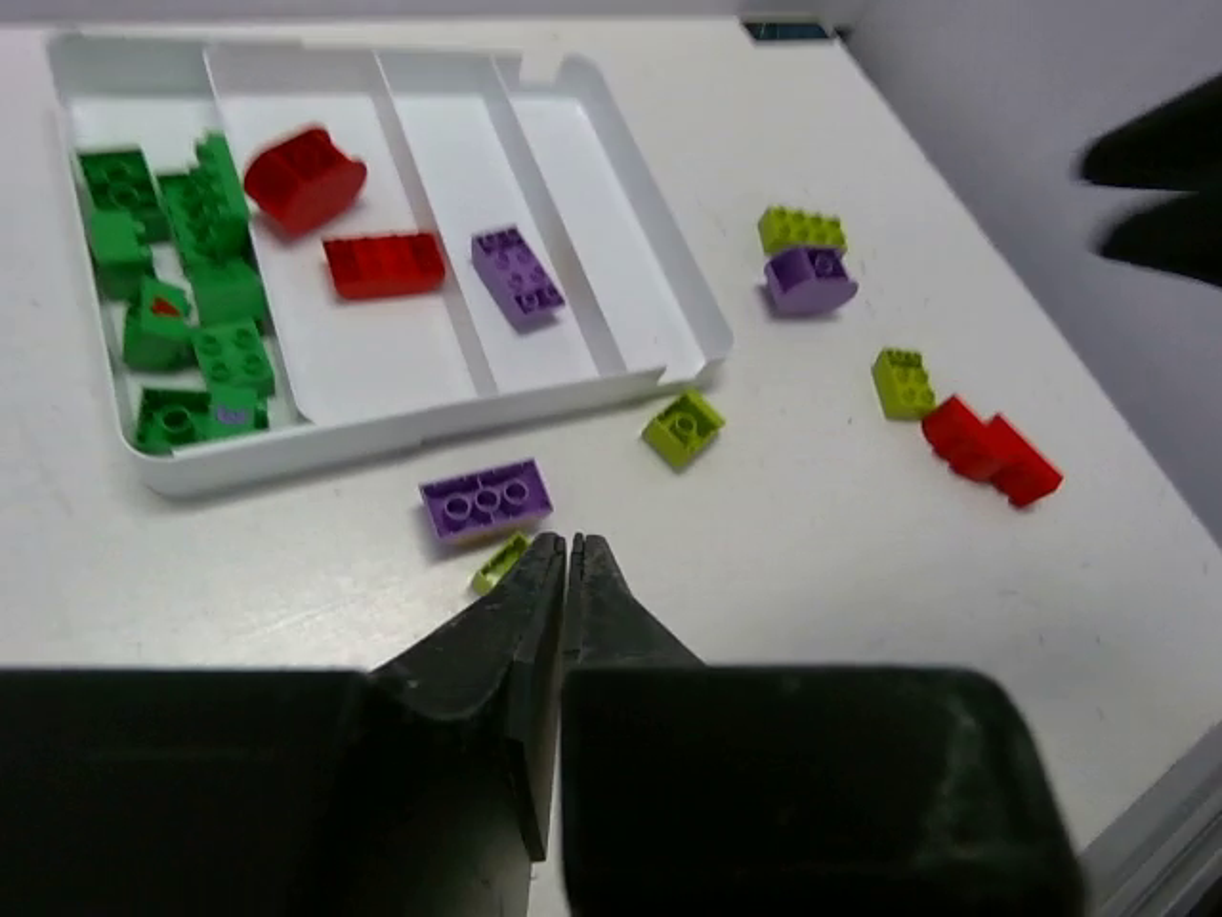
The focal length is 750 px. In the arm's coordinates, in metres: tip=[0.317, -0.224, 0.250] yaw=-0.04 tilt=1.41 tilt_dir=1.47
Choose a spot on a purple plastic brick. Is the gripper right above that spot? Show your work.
Purple plastic brick: pixel (503, 497)
Spot straight below the gripper: (413, 739)
Error right in the image ≈ 0.029 m
Error up in the image ≈ 0.119 m
Image right, in the arm's axes = (cos(yaw), sin(yaw)) = (cos(-0.04), sin(-0.04)) = (0.999, -0.040)
Image up, in the arm's axes = (-sin(yaw), cos(yaw)) = (0.040, 0.999)
Move = error right × image right + error up × image up = 0.029 × (0.999, -0.040) + 0.119 × (0.040, 0.999) = (0.034, 0.118) m
New position = tip + move = (0.317, -0.224) + (0.034, 0.118) = (0.351, -0.106) m
Length of the move = √(0.034² + 0.118²) = 0.123 m
Lined up (within 0.02 m)? 0.123 ≥ 0.02, so no
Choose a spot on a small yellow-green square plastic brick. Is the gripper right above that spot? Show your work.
Small yellow-green square plastic brick: pixel (902, 381)
Spot straight below the gripper: (413, 739)
Error right in the image ≈ 0.304 m
Error up in the image ≈ 0.254 m
Image right, in the arm's axes = (cos(yaw), sin(yaw)) = (cos(-0.04), sin(-0.04)) = (0.999, -0.040)
Image up, in the arm's axes = (-sin(yaw), cos(yaw)) = (0.040, 0.999)
Move = error right × image right + error up × image up = 0.304 × (0.999, -0.040) + 0.254 × (0.040, 0.999) = (0.314, 0.242) m
New position = tip + move = (0.317, -0.224) + (0.314, 0.242) = (0.631, 0.018) m
Length of the move = √(0.314² + 0.242²) = 0.396 m
Lined up (within 0.02 m)? 0.396 ≥ 0.02, so no
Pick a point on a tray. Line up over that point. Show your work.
Tray: pixel (472, 148)
Spot straight below the gripper: (413, 739)
Error right in the image ≈ -0.011 m, ignoring height (the point only appears right of the landing spot because of the viewpoint)
Error up in the image ≈ 0.383 m
Image right, in the arm's axes = (cos(yaw), sin(yaw)) = (cos(-0.04), sin(-0.04)) = (0.999, -0.040)
Image up, in the arm's axes = (-sin(yaw), cos(yaw)) = (0.040, 0.999)
Move = error right × image right + error up × image up = -0.011 × (0.999, -0.040) + 0.383 × (0.040, 0.999) = (0.004, 0.383) m
New position = tip + move = (0.317, -0.224) + (0.004, 0.383) = (0.321, 0.159) m
Length of the move = √(0.004² + 0.383²) = 0.383 m
Lined up before moving (within 0.02 m)? 0.383 ≥ 0.02, so no
